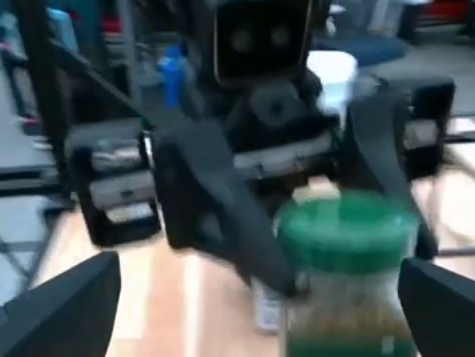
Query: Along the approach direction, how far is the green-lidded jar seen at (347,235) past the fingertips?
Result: Something like 2.2 centimetres.
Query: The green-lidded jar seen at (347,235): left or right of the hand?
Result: Right, judging by the image.
